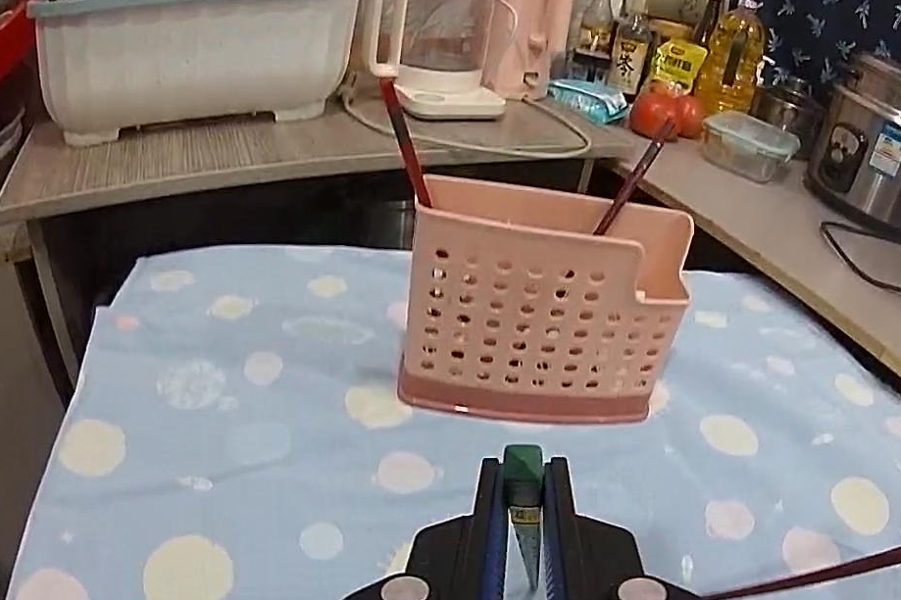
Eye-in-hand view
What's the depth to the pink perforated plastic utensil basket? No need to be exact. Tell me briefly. I'd estimate 15 inches.
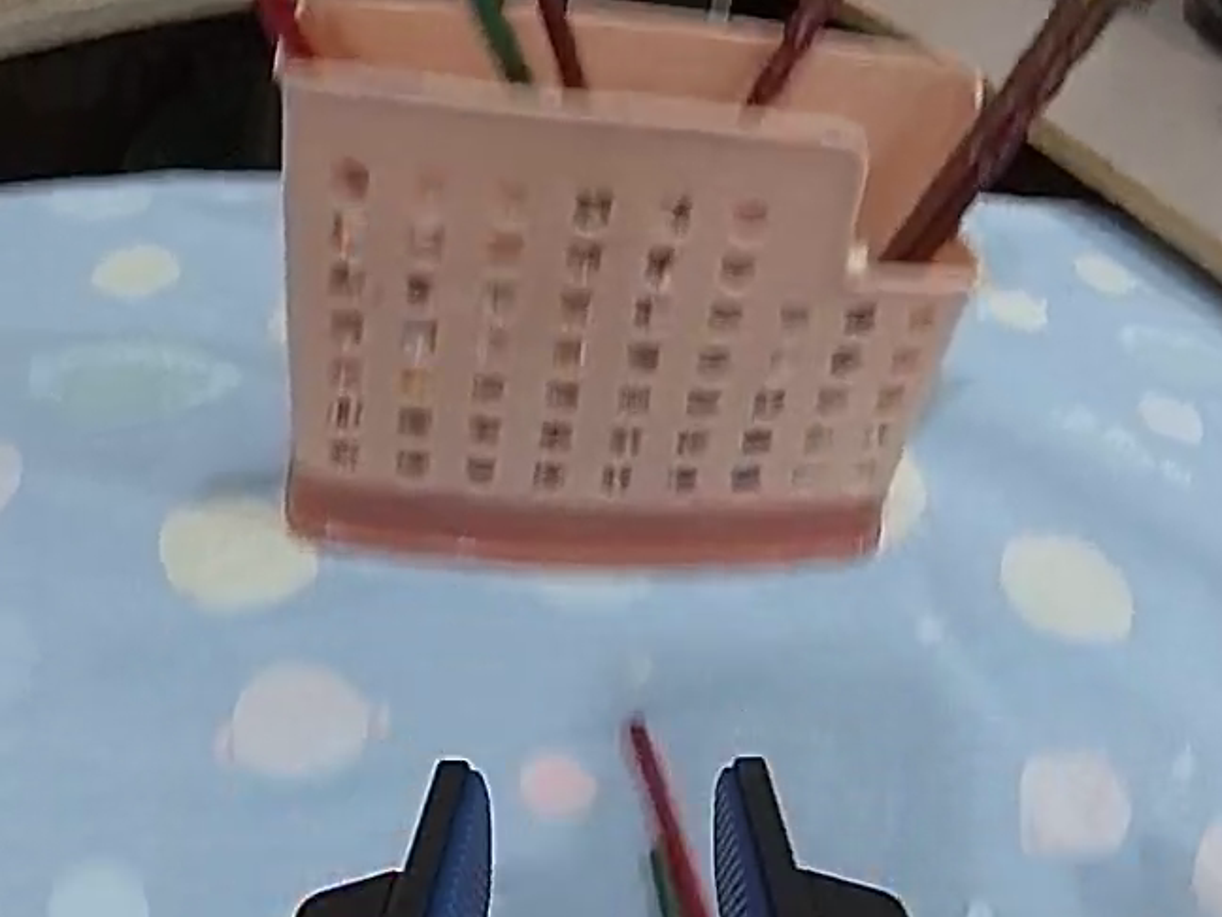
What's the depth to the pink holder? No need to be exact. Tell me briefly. I'd estimate 11 inches.
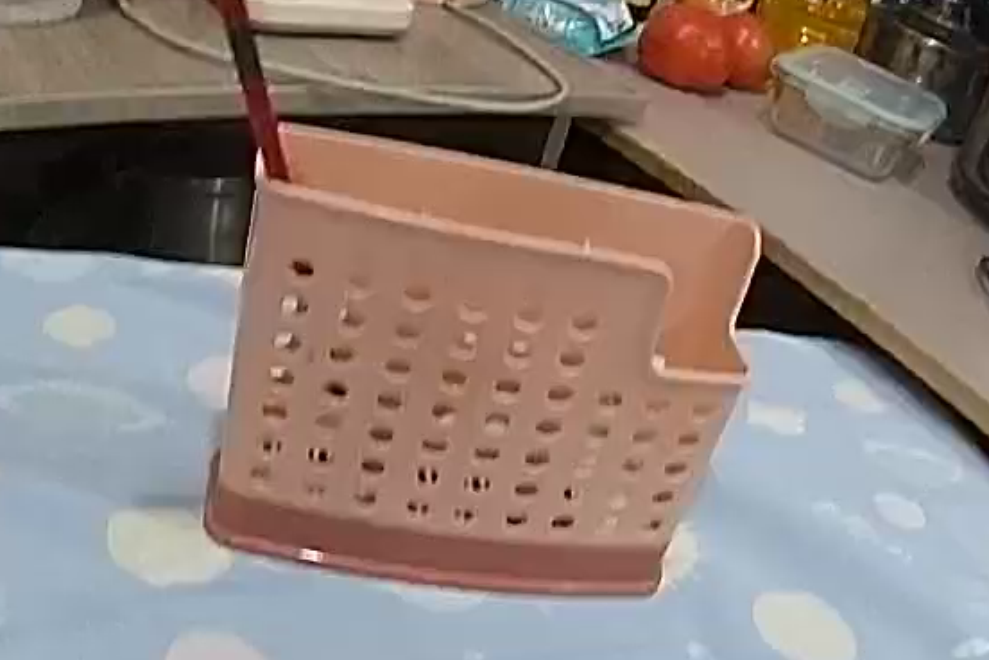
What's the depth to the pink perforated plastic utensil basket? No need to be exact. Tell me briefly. I'd estimate 14 inches.
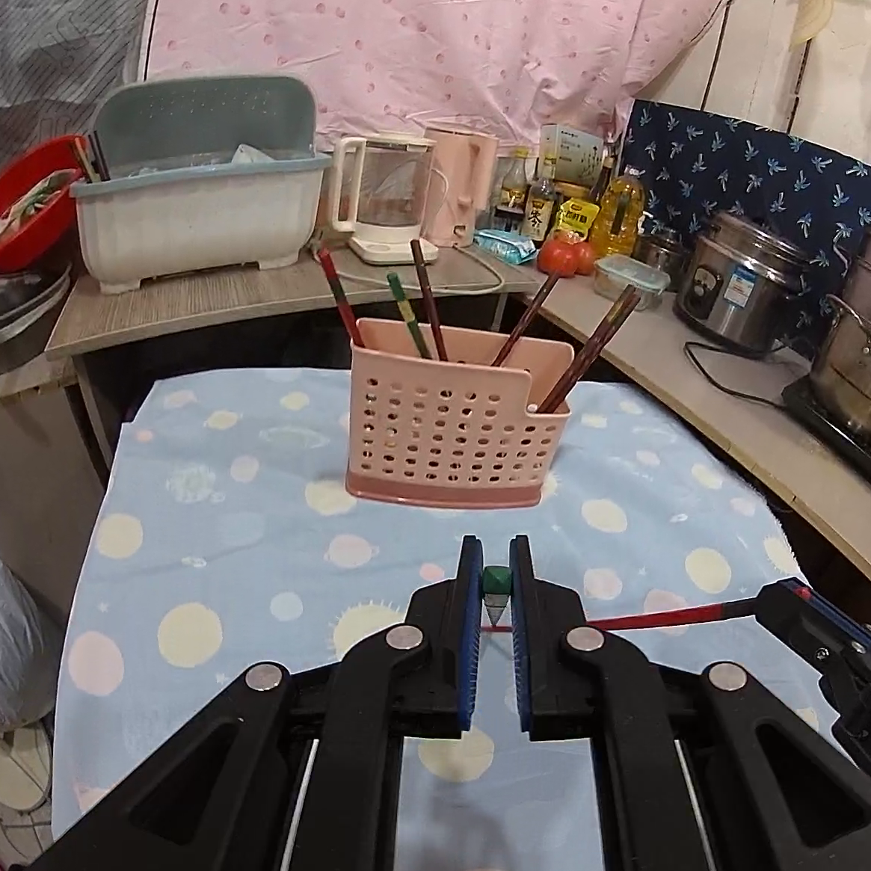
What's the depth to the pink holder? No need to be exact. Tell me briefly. I'd estimate 14 inches.
